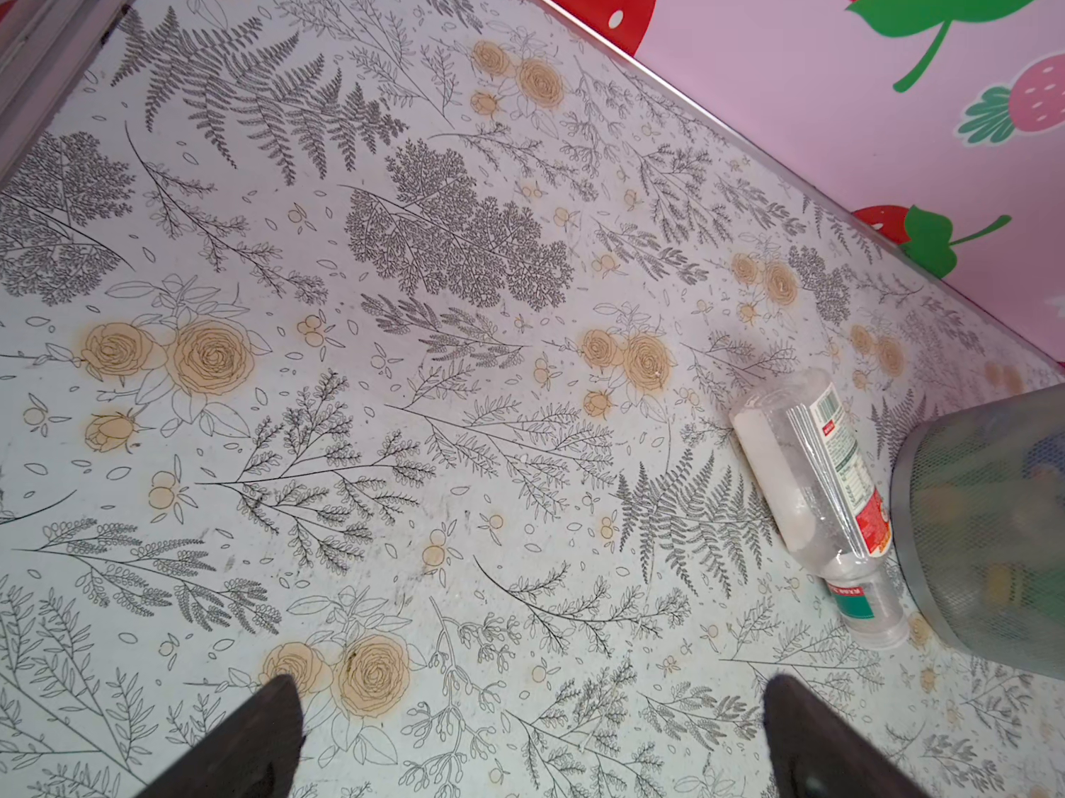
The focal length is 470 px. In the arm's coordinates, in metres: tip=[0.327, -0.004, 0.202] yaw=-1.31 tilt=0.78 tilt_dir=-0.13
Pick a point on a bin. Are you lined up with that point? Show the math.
Bin: pixel (1054, 542)
Where the gripper would land if lowered straight down: (412, 609)
Offset right in the picture ≈ 0.425 m
Offset up in the picture ≈ 0.034 m
Picture right, in the arm's axes = (cos(yaw), sin(yaw)) = (cos(-1.31), sin(-1.31)) = (0.258, -0.966)
Picture up, in the arm's axes = (-sin(yaw), cos(yaw)) = (0.966, 0.258)
Move = offset right × picture right + offset up × picture up = 0.425 × (0.258, -0.966) + 0.034 × (0.966, 0.258) = (0.142, -0.402) m
New position = tip + move = (0.327, -0.004) + (0.142, -0.402) = (0.469, -0.406) m
Length of the move = √(0.142² + (-0.402)²) = 0.426 m
Lined up (within 0.02 m)? 0.426 ≥ 0.02, so no
